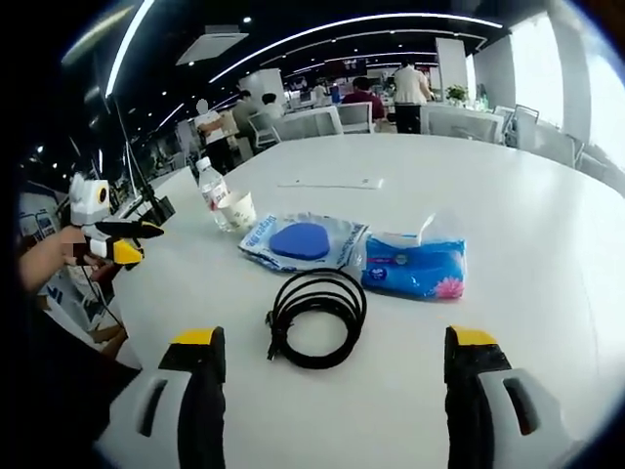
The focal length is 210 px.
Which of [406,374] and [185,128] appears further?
[185,128]

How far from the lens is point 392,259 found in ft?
0.847

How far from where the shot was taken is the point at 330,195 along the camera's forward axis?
489 millimetres

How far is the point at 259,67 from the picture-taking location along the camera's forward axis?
11.699 ft

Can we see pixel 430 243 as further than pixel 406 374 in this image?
Yes

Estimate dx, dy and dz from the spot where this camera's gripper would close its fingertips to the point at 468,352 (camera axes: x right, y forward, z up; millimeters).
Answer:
(53, -61, 3)

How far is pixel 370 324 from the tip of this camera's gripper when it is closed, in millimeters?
122

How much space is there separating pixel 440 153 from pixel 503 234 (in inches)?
17.86

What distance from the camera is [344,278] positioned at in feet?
0.954

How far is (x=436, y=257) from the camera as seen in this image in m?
0.234

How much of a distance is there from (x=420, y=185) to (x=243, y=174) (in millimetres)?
694

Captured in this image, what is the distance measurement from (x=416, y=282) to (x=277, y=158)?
820 millimetres

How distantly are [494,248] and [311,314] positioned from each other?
0.319m

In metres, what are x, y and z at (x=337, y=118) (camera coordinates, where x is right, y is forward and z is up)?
(0.054, 1.021, 0.667)

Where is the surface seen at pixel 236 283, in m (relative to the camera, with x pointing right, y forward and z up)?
(-0.156, 0.322, -0.080)

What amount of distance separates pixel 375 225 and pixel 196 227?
0.498 m

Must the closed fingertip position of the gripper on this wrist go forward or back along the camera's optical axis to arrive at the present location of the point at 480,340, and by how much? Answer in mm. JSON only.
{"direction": "back", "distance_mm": 57}

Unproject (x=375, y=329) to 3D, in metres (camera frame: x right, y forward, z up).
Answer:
(0.057, 0.225, -0.111)

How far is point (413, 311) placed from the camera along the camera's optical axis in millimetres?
231

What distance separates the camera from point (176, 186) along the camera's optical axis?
5.613ft

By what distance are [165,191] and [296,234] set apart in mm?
2080

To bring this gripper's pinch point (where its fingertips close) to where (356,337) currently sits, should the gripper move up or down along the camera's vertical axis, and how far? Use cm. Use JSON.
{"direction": "down", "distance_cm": 5.9}

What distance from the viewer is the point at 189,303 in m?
0.301

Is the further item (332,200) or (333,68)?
(333,68)

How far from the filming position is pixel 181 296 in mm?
317

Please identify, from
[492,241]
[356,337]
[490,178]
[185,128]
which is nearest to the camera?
[356,337]

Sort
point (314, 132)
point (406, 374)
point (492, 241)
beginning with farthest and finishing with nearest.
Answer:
point (314, 132) > point (492, 241) > point (406, 374)
